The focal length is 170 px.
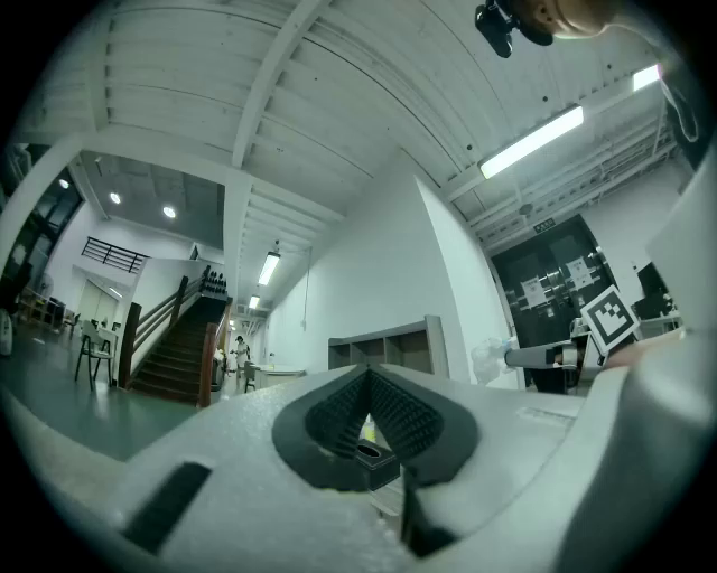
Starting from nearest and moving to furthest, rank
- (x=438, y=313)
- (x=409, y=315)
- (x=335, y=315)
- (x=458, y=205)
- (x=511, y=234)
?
(x=438, y=313) → (x=409, y=315) → (x=335, y=315) → (x=458, y=205) → (x=511, y=234)

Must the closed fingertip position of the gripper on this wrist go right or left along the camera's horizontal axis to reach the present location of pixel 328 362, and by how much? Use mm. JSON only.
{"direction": "left", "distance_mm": 257}

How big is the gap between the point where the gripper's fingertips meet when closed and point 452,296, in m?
0.75

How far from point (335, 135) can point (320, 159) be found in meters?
0.28

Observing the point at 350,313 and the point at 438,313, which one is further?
the point at 350,313

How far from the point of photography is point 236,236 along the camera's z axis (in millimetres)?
2037

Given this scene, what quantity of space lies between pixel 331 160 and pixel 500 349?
6.189ft

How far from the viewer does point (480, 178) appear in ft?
4.52

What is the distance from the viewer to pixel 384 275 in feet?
3.77

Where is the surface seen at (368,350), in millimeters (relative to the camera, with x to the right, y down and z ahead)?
(47, 455, 1095)

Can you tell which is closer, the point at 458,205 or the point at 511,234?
the point at 458,205

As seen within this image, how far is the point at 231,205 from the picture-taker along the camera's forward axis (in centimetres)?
152.5

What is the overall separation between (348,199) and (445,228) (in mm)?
1269

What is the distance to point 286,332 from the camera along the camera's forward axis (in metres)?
2.88

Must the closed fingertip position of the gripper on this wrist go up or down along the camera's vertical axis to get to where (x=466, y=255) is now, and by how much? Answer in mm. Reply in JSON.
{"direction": "up", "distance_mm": 279}

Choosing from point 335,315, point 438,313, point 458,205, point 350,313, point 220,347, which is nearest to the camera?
point 438,313

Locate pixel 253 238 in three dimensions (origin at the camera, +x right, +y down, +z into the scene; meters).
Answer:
(-1.715, -0.719, 2.391)

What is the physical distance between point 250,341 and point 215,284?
8.375 feet

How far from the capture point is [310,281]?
7.705 feet

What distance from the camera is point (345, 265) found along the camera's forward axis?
5.335 feet

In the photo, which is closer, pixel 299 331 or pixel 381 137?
pixel 381 137

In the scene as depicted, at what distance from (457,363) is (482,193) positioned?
2223 mm

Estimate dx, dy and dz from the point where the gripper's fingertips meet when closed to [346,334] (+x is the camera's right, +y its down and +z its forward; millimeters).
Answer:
(-125, 361, 1240)

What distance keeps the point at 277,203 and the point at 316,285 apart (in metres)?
1.16

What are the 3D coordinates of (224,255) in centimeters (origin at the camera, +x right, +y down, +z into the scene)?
(-229.4, -47.3, 237.1)

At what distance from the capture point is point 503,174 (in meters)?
1.46

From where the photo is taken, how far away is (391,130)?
3.881ft
